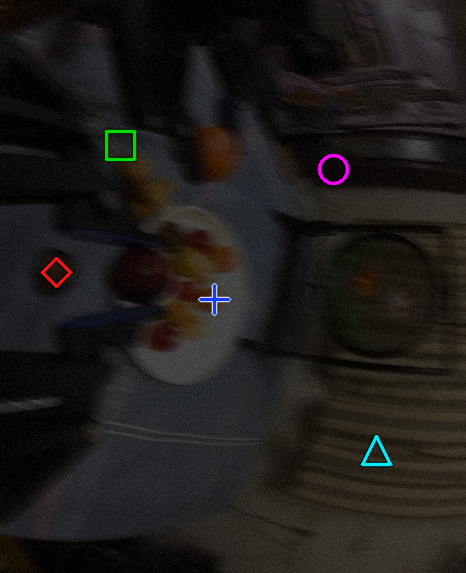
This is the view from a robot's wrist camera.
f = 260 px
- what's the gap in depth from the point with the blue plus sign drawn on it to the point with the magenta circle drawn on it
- 109.6 centimetres
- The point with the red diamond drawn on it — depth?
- 20.1 centimetres
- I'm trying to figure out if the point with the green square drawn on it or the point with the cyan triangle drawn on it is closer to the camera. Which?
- The point with the green square drawn on it
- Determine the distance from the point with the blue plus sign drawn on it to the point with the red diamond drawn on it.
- 23.2 centimetres
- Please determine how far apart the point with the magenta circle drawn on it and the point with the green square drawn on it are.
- 157.7 centimetres
